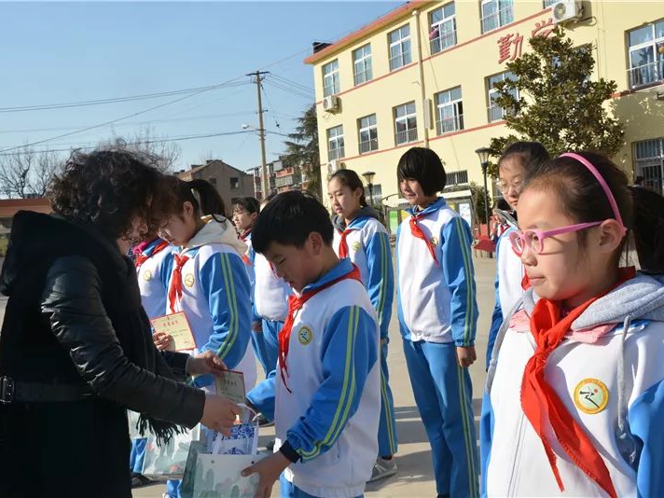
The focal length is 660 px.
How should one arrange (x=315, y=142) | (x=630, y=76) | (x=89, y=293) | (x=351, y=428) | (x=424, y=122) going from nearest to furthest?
(x=89, y=293), (x=351, y=428), (x=630, y=76), (x=424, y=122), (x=315, y=142)

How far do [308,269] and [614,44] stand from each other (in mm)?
17845

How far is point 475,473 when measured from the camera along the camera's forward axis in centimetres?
327

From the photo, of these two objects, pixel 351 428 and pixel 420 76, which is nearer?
pixel 351 428

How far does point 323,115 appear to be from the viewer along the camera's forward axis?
30022 millimetres

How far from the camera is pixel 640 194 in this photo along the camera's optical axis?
144 centimetres

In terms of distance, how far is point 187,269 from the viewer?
3.02 meters

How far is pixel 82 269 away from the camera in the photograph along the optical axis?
1.67m

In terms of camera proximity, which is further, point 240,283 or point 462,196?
point 462,196

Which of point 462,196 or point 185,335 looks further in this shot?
point 462,196

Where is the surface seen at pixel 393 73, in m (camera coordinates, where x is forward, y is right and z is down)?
(25.57, 2.39, -6.87)

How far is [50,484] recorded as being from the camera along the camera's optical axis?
1.72 metres

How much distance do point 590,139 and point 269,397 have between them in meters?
16.1

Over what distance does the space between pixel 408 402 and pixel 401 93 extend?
70.2ft

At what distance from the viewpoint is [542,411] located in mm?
1323

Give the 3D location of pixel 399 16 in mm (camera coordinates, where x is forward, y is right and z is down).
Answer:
(24566, 2538, -8732)

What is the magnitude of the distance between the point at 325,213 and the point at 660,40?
17055mm

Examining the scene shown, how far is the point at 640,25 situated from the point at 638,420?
1805cm

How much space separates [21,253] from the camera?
1708mm

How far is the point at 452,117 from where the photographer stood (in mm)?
23312

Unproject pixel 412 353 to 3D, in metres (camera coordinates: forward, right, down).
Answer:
(3.57, 0.44, 0.57)

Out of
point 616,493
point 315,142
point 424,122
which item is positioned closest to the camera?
point 616,493

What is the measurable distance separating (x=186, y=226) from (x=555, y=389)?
2114 millimetres
